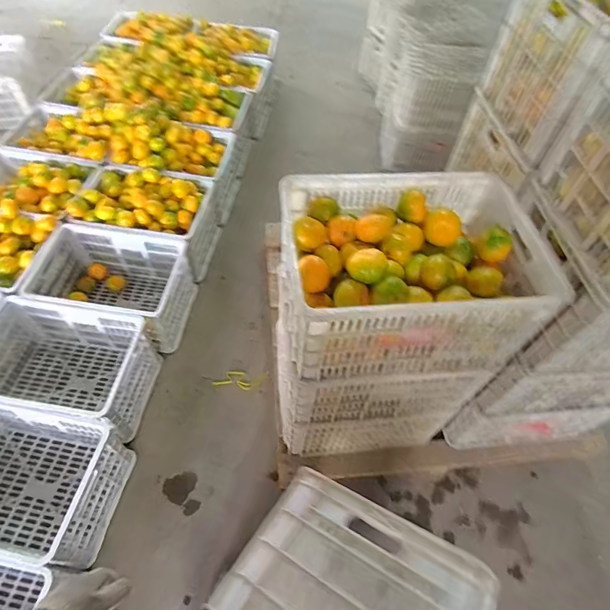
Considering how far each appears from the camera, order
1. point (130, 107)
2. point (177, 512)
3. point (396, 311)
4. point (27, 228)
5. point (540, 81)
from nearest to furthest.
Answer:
point (396, 311)
point (540, 81)
point (177, 512)
point (27, 228)
point (130, 107)

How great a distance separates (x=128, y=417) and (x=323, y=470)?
670 mm

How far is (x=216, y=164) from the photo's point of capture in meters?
1.798

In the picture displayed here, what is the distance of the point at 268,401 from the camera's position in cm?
143.9

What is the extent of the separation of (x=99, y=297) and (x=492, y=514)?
5.479 ft

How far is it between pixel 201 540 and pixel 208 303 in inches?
34.60

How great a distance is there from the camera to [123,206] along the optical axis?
162.4cm

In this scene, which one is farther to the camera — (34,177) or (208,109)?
(208,109)

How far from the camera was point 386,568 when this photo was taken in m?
0.609

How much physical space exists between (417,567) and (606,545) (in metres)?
1.188

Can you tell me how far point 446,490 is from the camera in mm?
1374

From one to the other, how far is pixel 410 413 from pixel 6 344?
1.359 m

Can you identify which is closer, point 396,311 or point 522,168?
point 396,311

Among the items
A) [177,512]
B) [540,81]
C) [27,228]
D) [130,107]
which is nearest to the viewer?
[540,81]

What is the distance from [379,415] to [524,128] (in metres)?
0.766

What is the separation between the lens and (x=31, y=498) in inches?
50.85

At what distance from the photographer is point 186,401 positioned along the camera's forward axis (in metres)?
1.527

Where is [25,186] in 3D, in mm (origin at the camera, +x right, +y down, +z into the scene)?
(-1101, -466, 1623)

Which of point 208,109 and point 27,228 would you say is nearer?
point 27,228

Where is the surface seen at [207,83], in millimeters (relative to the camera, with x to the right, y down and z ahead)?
(-497, -1132, 2108)

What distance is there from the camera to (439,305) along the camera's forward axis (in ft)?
2.346

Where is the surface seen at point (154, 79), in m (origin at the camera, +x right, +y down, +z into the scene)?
(-0.753, -1.127, 2.059)

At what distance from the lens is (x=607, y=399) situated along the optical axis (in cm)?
112.6
